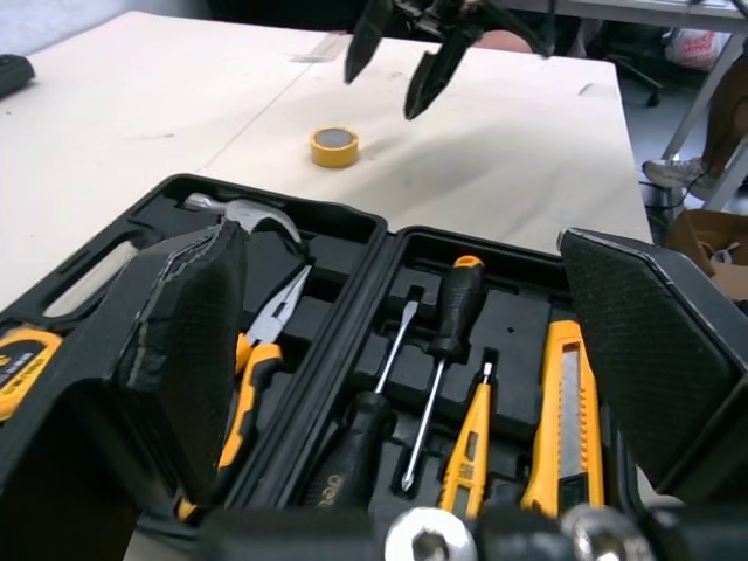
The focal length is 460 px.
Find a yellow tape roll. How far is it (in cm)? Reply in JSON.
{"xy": [333, 143], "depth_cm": 42.6}
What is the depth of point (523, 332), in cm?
26.4
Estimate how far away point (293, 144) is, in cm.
45.9
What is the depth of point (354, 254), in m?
0.300
